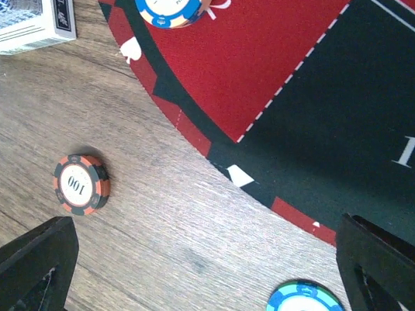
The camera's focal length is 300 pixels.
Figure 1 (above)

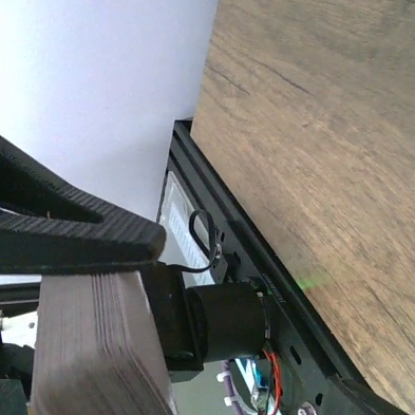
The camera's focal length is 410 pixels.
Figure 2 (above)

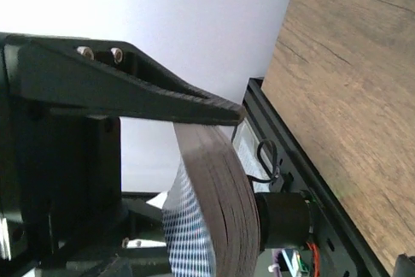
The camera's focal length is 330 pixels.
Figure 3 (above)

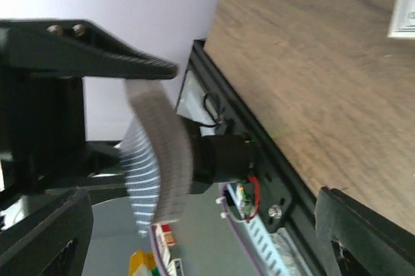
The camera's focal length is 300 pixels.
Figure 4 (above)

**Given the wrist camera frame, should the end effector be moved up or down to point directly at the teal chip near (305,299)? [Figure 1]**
down

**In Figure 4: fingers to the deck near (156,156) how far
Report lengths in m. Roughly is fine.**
0.03 metres

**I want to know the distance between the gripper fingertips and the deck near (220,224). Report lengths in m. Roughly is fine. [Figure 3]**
0.02 metres

